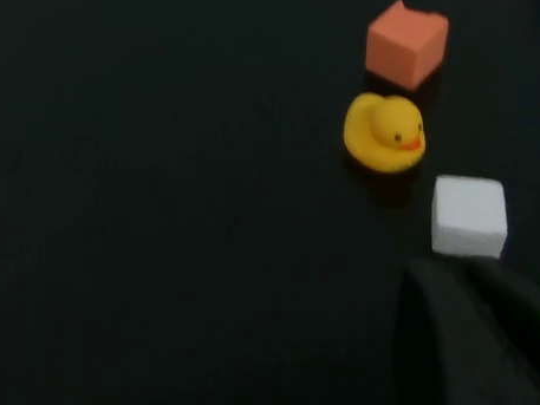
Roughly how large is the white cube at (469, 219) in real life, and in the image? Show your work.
Real size ≈ 4.4 cm
Edges: (468, 255), (471, 178)
Apparent size = √((471 - 468)² + (255 - 178)²) = 77 px
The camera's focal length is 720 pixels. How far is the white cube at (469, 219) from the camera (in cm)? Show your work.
Depth = focal length × real size / apparent size = 720 × 4.4 / 77 = 41.1 cm
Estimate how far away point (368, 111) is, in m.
0.449
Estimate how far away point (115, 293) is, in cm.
41.8
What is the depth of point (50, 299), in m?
0.421
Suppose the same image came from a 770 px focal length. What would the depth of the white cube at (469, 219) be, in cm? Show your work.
Depth = focal length × real size / apparent size = 770 × 4.4 / 77 = 44.0 cm
